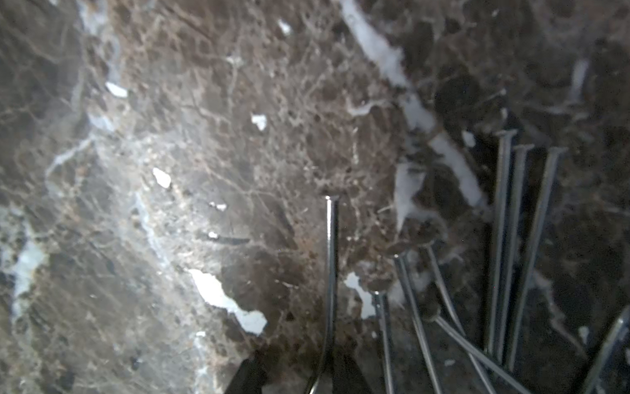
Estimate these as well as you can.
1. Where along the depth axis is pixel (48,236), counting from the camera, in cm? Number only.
8.1
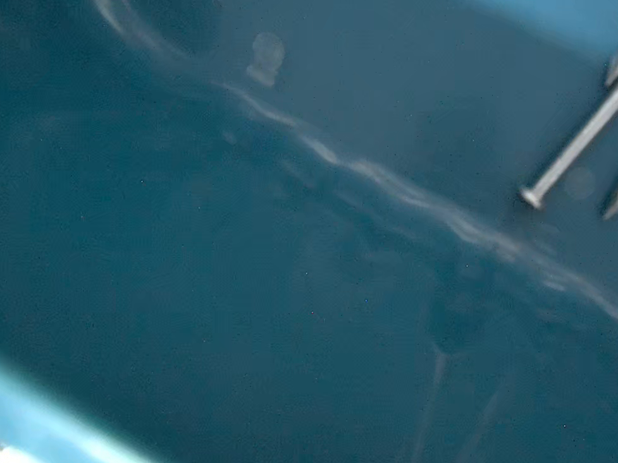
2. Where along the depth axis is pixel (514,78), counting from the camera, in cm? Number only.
7.2
